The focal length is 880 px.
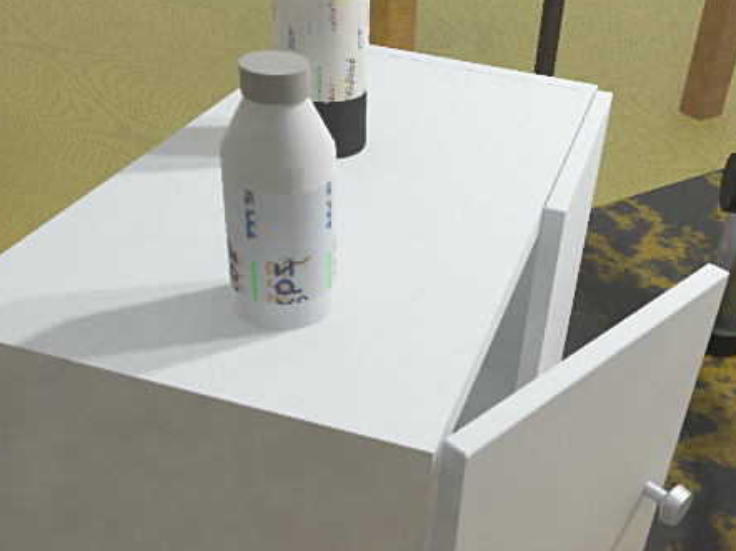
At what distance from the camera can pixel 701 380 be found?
3.008 ft

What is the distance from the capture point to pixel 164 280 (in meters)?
0.471

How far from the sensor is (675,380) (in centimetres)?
51.0

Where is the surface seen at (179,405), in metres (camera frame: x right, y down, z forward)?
(-0.084, 0.058, 0.403)

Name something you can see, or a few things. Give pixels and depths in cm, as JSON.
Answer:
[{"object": "bottle", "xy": [278, 197], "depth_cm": 39.8}]

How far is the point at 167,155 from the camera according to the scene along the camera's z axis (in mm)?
597

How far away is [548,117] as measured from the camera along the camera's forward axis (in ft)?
2.240

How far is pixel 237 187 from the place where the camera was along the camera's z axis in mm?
402

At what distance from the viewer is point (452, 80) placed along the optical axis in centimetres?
74.0

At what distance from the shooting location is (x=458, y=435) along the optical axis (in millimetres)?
374
